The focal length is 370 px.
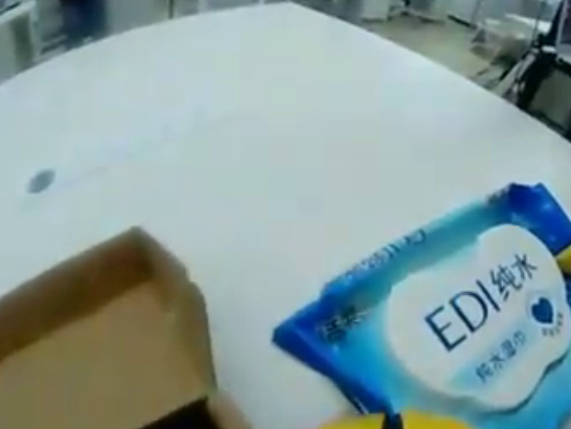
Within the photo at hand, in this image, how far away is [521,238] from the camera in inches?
6.30

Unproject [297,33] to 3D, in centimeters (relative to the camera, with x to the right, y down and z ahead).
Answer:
(0.4, -38.4, 72.2)

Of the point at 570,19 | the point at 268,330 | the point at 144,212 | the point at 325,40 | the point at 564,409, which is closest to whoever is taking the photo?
the point at 564,409

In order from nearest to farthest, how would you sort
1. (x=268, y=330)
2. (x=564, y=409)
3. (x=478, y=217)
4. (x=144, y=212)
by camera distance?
(x=564, y=409) → (x=478, y=217) → (x=268, y=330) → (x=144, y=212)

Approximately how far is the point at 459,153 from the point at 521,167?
88 millimetres

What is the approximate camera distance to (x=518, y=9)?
3.15 m

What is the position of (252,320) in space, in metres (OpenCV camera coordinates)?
(-0.025, 0.072, 0.247)

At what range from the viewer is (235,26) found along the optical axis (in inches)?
30.15

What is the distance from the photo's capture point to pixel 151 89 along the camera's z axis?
0.52m

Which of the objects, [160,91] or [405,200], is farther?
[160,91]

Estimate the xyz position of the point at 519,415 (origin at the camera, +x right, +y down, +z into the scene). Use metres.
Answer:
(0.089, 0.082, 0.108)

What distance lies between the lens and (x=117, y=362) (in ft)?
0.68

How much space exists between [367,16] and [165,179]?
3.84m

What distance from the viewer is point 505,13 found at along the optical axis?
10.786 feet

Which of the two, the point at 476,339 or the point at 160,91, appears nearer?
the point at 476,339

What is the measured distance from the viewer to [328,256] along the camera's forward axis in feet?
0.94

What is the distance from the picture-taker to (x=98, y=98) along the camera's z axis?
51.8 cm

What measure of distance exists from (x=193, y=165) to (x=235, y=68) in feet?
0.88

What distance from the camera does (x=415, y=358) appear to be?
12.3cm

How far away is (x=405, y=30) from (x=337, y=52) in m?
3.42

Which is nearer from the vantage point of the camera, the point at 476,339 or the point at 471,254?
the point at 476,339

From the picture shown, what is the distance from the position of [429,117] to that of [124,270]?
417 millimetres

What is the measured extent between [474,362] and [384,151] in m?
0.31
